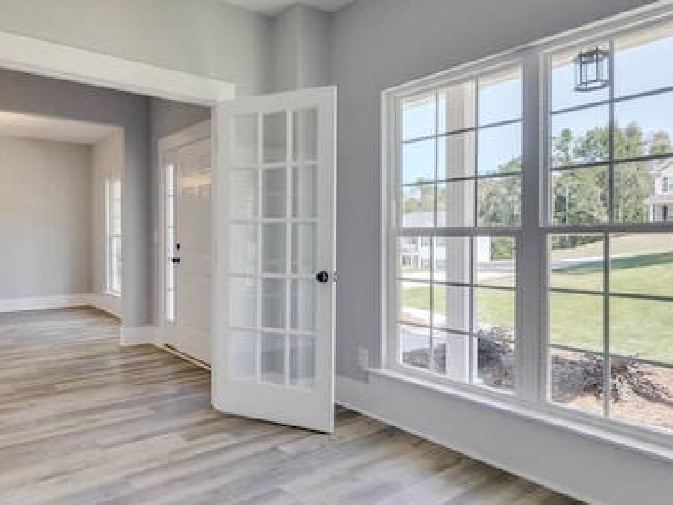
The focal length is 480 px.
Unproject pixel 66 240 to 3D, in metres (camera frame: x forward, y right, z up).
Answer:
(7.39, -4.39, 0.20)

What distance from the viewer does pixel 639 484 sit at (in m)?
2.18

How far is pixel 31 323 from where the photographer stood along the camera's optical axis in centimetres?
596

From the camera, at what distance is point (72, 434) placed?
2.74 metres

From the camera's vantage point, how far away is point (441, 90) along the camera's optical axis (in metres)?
3.03

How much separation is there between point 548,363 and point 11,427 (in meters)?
3.11

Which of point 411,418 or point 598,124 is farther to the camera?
point 411,418

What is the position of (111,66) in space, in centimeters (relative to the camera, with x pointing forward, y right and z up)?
(274, -135, 111)

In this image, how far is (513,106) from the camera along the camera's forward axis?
2690 mm

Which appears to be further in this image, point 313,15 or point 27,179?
point 27,179

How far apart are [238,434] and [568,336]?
1881 mm

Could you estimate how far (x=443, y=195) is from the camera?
303cm

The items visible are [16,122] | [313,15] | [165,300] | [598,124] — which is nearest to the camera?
[598,124]

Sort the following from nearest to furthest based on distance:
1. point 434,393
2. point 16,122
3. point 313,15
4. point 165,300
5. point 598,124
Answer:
point 598,124 < point 434,393 < point 313,15 < point 165,300 < point 16,122

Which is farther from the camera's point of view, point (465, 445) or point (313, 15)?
point (313, 15)

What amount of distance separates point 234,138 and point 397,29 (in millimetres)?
1243

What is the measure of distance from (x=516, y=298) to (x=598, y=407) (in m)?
0.60

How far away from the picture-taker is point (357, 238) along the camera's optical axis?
3413 mm

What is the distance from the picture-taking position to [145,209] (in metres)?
5.24

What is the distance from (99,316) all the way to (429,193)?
5.52 metres

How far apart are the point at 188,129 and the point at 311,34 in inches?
63.4

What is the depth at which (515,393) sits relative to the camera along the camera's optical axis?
2.66 meters

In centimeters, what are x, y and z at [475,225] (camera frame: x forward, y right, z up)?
(286, 77, 15)
